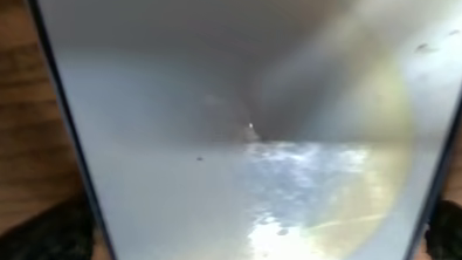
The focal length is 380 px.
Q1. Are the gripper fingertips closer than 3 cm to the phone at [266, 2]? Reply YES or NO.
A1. NO

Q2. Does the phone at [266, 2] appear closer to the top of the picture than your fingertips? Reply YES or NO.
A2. YES

